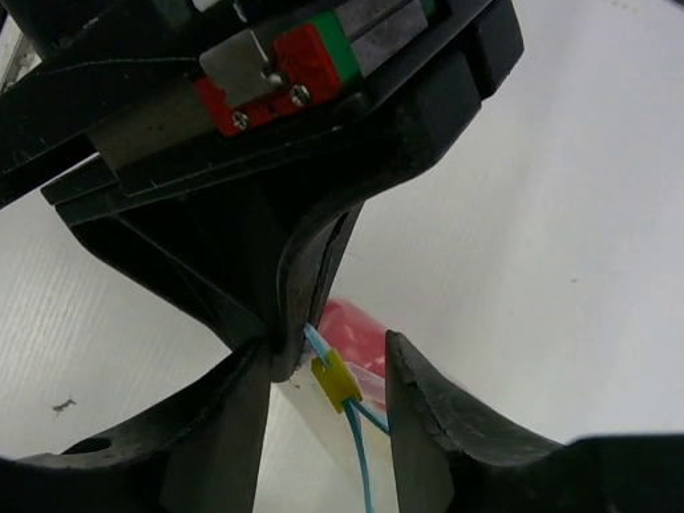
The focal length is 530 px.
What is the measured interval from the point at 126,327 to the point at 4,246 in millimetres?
76

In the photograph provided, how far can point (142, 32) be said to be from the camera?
68 mm

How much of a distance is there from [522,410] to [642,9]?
0.896 ft

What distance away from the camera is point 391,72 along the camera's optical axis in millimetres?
69

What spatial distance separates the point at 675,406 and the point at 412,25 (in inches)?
15.74

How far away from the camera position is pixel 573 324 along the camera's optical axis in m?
0.348

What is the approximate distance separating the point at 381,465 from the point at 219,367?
244 millimetres

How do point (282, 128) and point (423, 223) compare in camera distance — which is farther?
point (423, 223)

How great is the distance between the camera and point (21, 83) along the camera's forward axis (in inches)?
3.22

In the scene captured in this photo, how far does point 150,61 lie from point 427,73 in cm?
3.8

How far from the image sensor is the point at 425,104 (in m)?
0.076

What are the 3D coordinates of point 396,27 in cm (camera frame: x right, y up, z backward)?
(0.7, 3.0, -7.0)

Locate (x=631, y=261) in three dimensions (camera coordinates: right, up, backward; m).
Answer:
(0.197, -0.003, -0.354)

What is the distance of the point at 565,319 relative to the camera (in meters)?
0.346

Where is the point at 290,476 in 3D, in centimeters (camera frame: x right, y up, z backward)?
(-3.2, -13.4, -31.5)

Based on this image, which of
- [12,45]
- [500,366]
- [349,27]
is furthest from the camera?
[500,366]

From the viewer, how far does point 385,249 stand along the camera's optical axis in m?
0.320

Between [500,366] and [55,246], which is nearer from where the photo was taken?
[55,246]

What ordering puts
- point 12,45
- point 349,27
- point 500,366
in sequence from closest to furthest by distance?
point 349,27 < point 12,45 < point 500,366

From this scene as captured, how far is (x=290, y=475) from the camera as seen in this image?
31.5 centimetres

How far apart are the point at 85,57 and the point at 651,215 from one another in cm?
37.4

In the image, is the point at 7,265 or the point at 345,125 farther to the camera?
the point at 7,265

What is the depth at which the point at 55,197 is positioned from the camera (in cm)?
11.2
